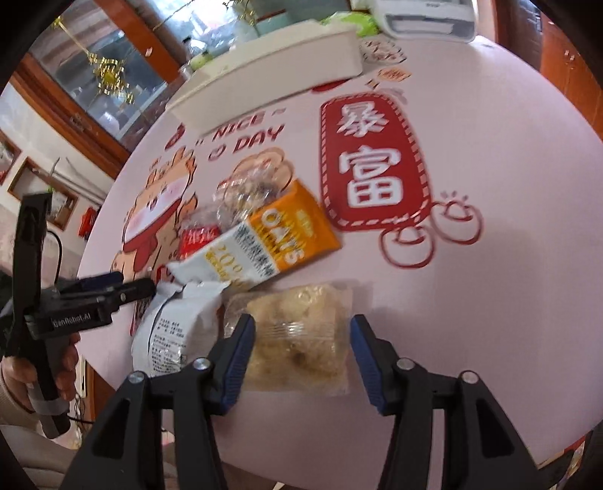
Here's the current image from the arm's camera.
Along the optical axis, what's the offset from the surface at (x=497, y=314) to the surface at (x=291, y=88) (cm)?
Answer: Approximately 16.3 cm.
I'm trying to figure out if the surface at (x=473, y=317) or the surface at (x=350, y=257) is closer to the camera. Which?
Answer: The surface at (x=473, y=317).
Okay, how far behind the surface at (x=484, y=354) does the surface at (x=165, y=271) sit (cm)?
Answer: Approximately 12.1 cm.
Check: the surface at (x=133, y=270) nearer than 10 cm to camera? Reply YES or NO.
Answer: NO.
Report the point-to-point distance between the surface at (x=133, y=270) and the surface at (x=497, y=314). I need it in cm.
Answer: Approximately 38.3 cm.
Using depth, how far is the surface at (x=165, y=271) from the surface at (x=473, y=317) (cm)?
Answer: Approximately 27.9 cm.
